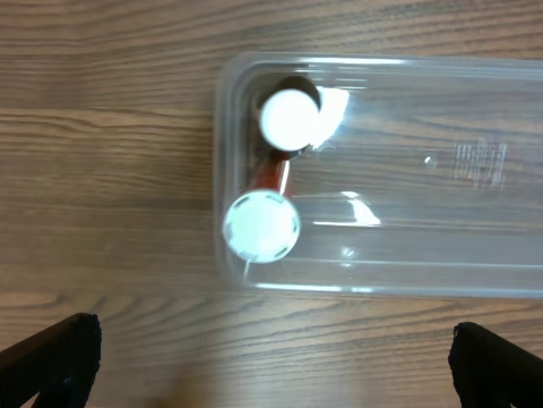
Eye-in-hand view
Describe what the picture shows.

A clear plastic bin holding white-capped bottles, at least one of them reddish-brown, sits on a brown wood-grain surface, with two dark gripper fingers at the lower edges of the view.

distance from the container at (476, 170) to the surface at (8, 212)? (in cm) Roughly is fine.

About 39 centimetres, straight-line.

What distance separates the container at (476, 170) from the camera? (in cm) Roughly is fine.

The camera is 30 centimetres from the container at (476, 170).

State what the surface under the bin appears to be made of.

It appears to be made of wood, or something with a wood-grain finish.

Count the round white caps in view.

There are two round white caps.

Estimate the camera's range to the surface at (316, 252). (in cm) Roughly is fine.

32 centimetres or so.

If you measured straight from the surface at (258, 154) to the surface at (316, 252) with a ruler, what would you get? (in cm) Roughly is fine.

Around 10 centimetres, point to point.

